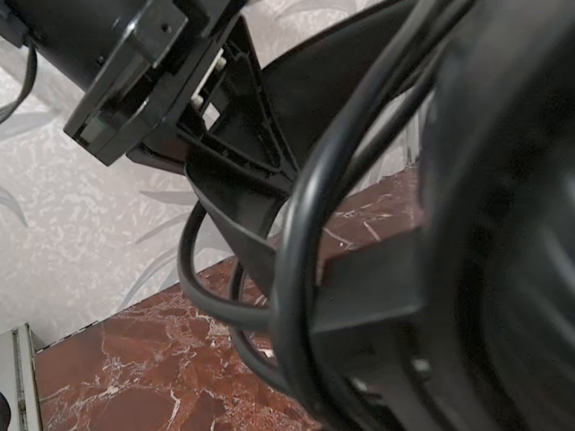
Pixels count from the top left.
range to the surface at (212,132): 205 mm
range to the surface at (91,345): 499 mm
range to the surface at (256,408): 391 mm
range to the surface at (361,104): 86 mm
